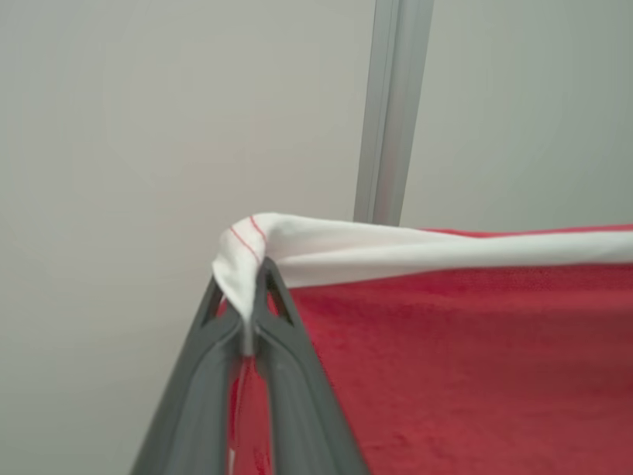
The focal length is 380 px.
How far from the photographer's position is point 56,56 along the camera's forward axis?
0.765 ft

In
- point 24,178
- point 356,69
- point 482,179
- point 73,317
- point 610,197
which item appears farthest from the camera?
point 610,197

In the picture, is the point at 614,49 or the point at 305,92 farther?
the point at 614,49

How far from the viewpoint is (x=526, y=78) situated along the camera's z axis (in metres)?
0.46

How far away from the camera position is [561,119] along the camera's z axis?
509 mm

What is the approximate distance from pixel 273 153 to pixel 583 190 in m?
0.47

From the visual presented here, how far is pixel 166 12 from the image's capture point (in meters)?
0.26

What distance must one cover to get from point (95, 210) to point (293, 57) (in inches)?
8.20

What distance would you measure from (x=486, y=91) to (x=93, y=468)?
0.58 metres

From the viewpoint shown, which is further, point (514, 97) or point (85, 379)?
point (514, 97)

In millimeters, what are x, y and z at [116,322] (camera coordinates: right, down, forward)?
(-181, 79, 329)

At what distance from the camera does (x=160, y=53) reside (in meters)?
0.27

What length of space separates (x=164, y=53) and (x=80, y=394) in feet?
1.04

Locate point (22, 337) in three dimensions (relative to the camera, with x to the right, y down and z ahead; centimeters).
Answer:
(-24.8, 8.7, 29.2)

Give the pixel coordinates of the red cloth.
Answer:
(517, 361)

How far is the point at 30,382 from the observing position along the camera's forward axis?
0.31 metres

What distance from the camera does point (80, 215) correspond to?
280 millimetres

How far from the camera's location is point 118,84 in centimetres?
25.9
